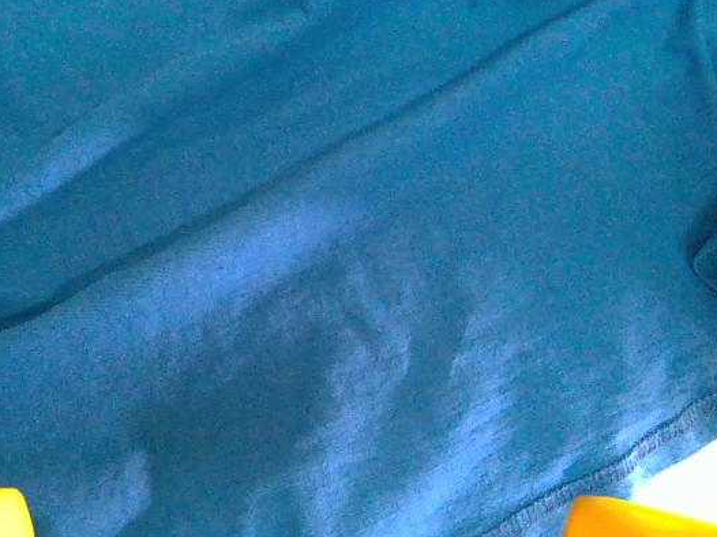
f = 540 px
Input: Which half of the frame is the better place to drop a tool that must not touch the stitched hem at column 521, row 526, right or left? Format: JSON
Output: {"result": "left"}
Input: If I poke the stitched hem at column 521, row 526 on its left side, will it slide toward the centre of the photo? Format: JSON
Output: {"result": "no"}
